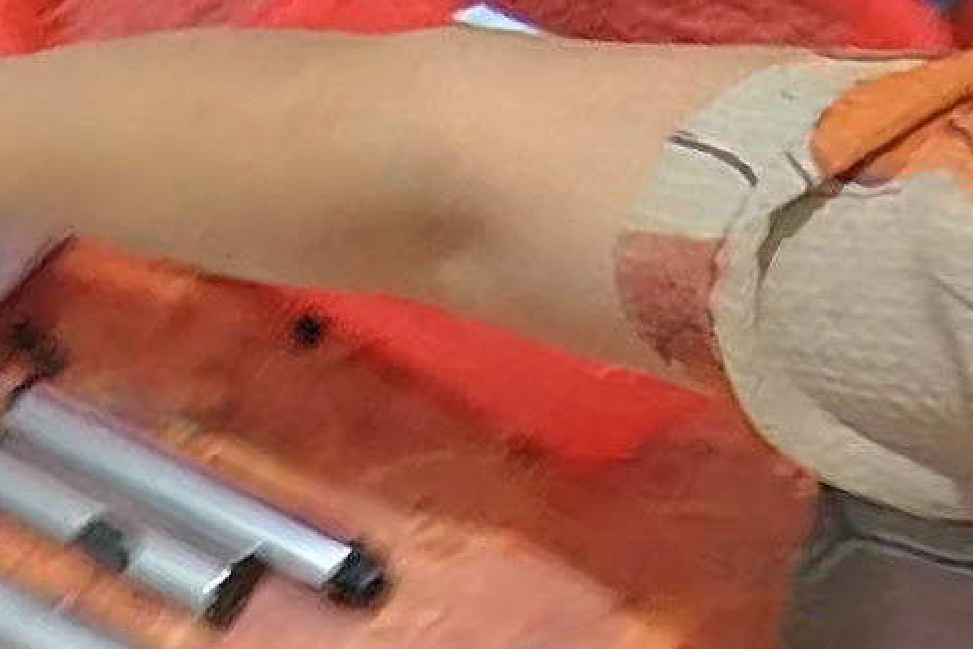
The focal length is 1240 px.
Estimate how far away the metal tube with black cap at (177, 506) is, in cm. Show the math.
Endpoints: (6, 406), (383, 595)
True size ≈ 15.4 cm
Size in pixels = √((383 - 6)² + (595 - 406)²) = 422 px
Distance = focal length × true size / size in pixels = 1240 × 15.4 / 422 = 45.3 cm
